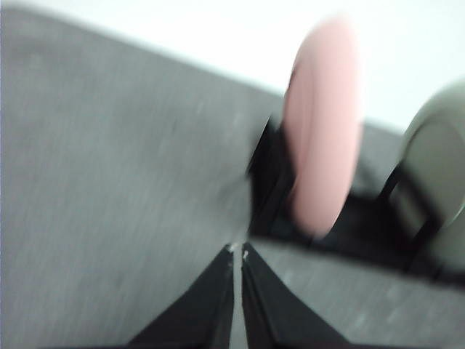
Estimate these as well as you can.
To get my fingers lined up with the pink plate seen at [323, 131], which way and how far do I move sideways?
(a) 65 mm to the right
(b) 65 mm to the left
a

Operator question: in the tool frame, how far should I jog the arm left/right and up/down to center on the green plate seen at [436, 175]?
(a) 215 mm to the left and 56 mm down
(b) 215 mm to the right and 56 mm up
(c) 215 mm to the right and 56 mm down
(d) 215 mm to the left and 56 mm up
c

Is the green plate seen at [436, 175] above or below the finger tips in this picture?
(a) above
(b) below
a

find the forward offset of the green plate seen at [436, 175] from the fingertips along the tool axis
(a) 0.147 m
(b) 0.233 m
b

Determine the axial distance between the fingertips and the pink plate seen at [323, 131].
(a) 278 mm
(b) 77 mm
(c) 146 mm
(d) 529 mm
c

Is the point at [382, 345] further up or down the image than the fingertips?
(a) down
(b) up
a

